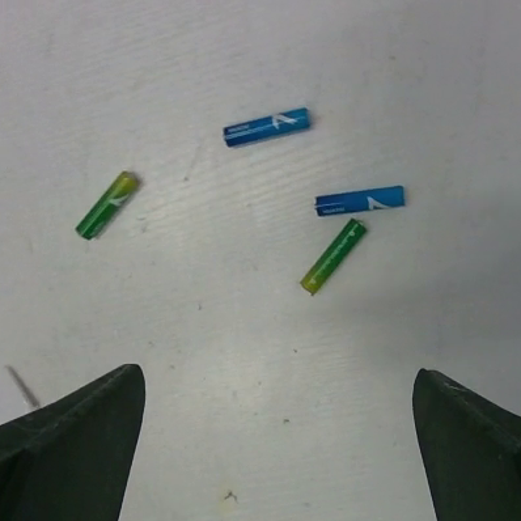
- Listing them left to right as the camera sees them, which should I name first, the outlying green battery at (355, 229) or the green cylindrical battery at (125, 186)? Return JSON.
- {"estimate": "the green cylindrical battery"}
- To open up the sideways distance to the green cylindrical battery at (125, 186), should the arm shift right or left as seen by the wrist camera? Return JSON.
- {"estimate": "right"}
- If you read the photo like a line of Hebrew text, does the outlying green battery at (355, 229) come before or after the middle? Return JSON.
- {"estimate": "before"}
